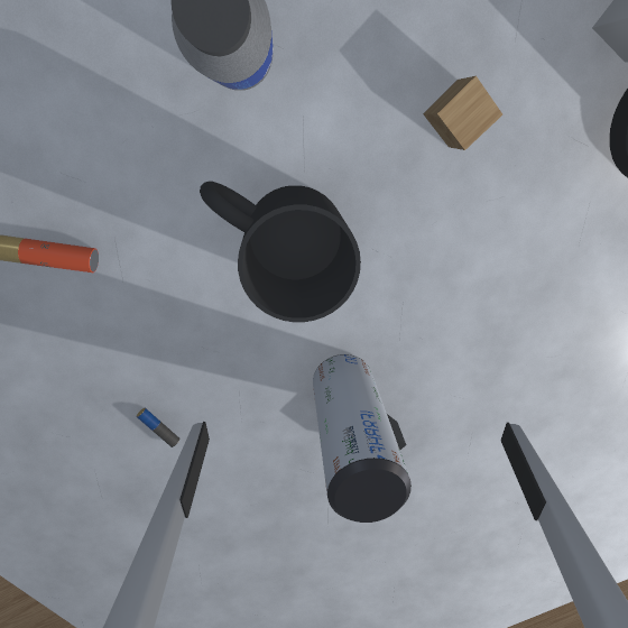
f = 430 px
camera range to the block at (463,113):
27.7 cm.
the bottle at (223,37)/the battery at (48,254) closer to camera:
The bottle.
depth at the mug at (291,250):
33.3 cm.
